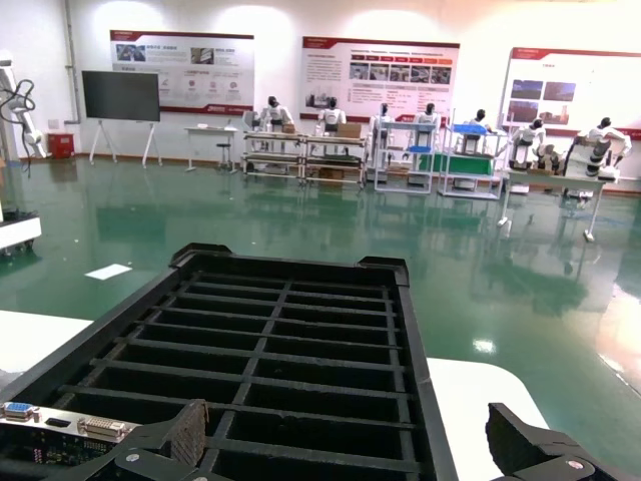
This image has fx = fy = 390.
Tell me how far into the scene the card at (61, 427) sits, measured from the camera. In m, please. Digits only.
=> 0.26
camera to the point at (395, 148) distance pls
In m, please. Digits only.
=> 7.04
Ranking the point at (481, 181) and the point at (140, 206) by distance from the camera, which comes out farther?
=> point at (481, 181)
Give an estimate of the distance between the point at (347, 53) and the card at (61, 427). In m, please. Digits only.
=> 8.17
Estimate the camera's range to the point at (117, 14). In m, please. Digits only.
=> 7.38
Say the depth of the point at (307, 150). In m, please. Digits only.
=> 6.87
